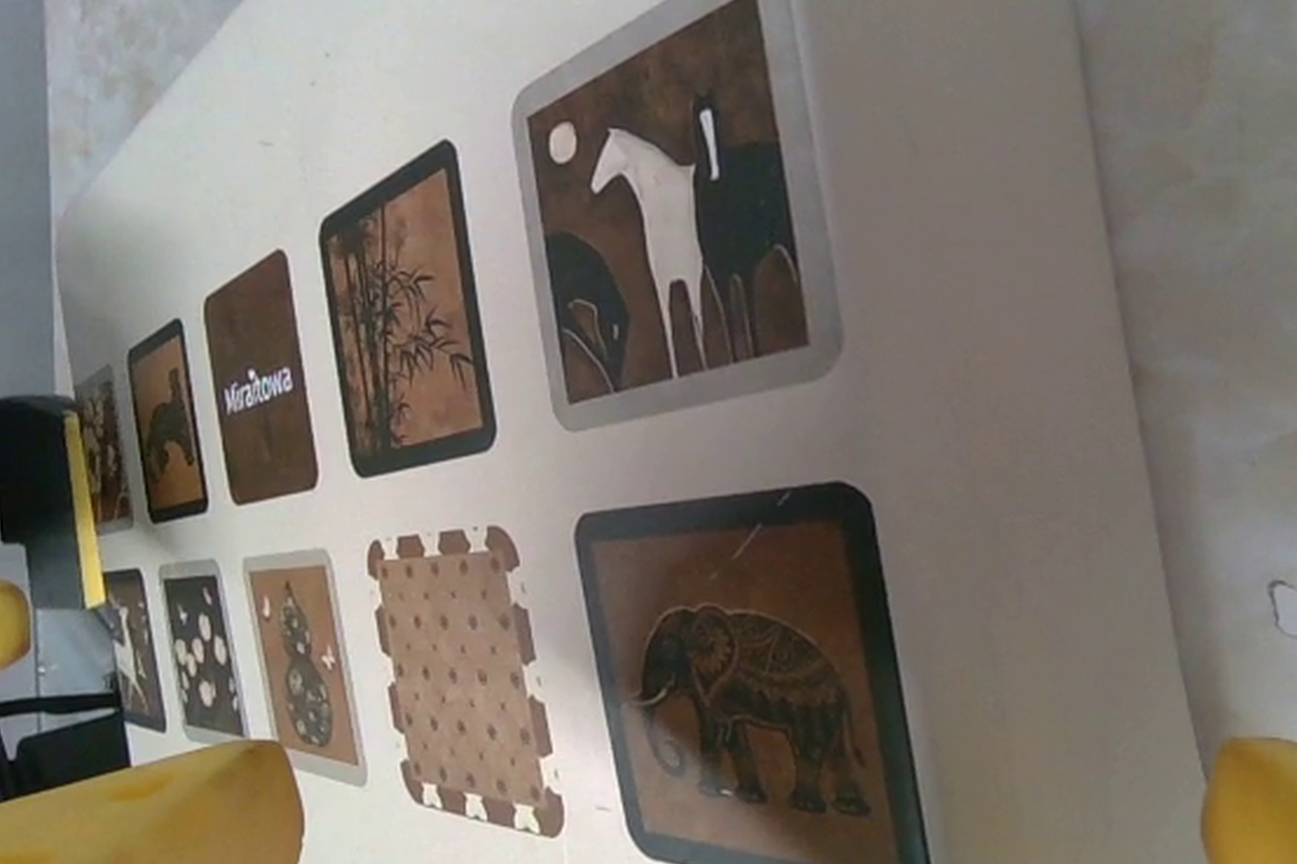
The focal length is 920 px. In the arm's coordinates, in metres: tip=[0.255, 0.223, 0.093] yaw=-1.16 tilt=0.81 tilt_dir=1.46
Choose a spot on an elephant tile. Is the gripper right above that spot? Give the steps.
Elephant tile: pixel (747, 687)
Spot straight below the gripper: (753, 786)
Error right in the picture ≈ 0.002 m
Error up in the picture ≈ 0.011 m
Picture right, in the arm's axes = (cos(yaw), sin(yaw)) = (cos(-1.16), sin(-1.16)) = (0.399, -0.917)
Picture up, in the arm's axes = (-sin(yaw), cos(yaw)) = (0.917, 0.399)
Move = error right · picture right + error up · picture up = 0.002 · (0.399, -0.917) + 0.011 · (0.917, 0.399) = (0.011, 0.003) m
Goal = tip + move = (0.255, 0.223) + (0.011, 0.003) = (0.266, 0.226) m
Distance to move = √(0.011² + 0.003²) = 0.011 m
Lined up (within 0.02 m)? 0.011 < 0.02, so yes
